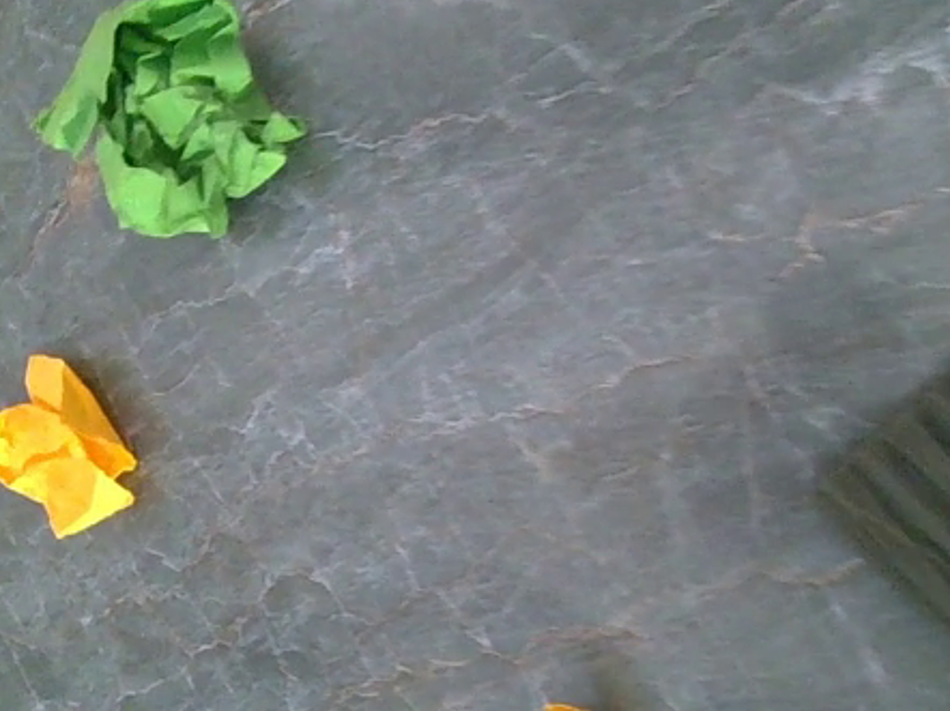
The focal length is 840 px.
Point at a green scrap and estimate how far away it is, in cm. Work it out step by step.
Location: (168, 110)
Edge pixels: (102, 179), (243, 51)
Size in pixels = √((243 - 102)² + (179 - 51)²) = 190 px
True size ≈ 4.5 cm
Distance = focal length × true size / size in pixels = 840 × 4.5 / 190 = 19.9 cm
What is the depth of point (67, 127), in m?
0.201
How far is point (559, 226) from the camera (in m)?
0.189
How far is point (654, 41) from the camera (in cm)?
17.7
